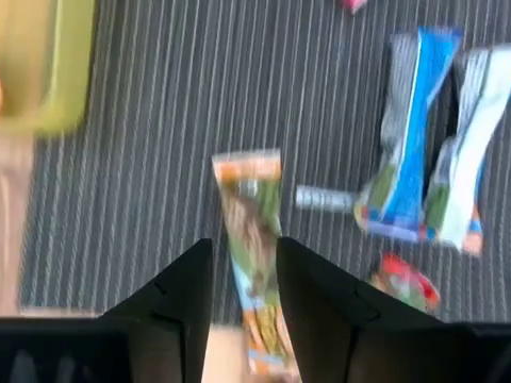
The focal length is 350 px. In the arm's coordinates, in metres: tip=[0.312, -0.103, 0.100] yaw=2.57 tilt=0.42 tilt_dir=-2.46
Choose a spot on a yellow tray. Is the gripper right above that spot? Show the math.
Yellow tray: at (35, 32)
Going straight down, the gripper lands at: (209, 233)
Offset right in the image ≈ -0.103 m
Offset up in the image ≈ 0.120 m
Image right, in the arm's axes = (cos(yaw), sin(yaw)) = (cos(2.57), sin(2.57)) = (-0.841, 0.541)
Image up, in the arm's axes = (-sin(yaw), cos(yaw)) = (-0.541, -0.841)
Move = offset right * image right + offset up * image up = -0.103 * (-0.841, 0.541) + 0.120 * (-0.541, -0.841) = (0.022, -0.157) m
New position = tip + move = (0.312, -0.103) + (0.022, -0.157) = (0.334, -0.260) m
Length of the move = sqrt(0.022^2 + (-0.157)^2) = 0.159 m
Lined up (within 0.02 m)? 0.159 >= 0.02, so no
